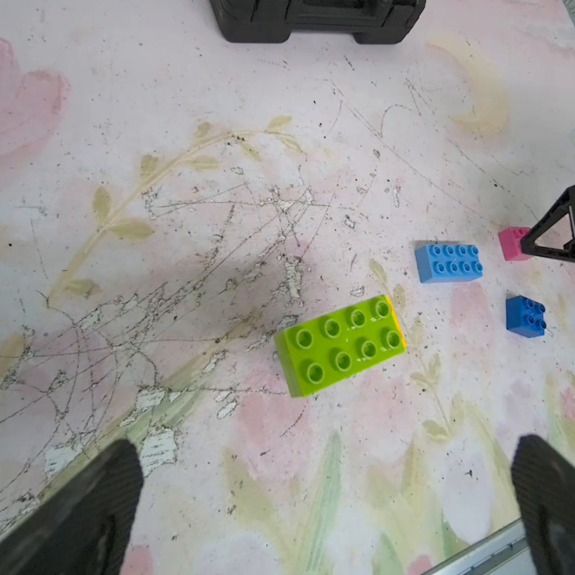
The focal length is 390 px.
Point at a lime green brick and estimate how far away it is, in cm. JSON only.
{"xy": [344, 341], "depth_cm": 20.4}
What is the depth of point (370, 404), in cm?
32.2
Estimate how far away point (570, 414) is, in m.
0.405
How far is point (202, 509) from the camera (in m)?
0.252
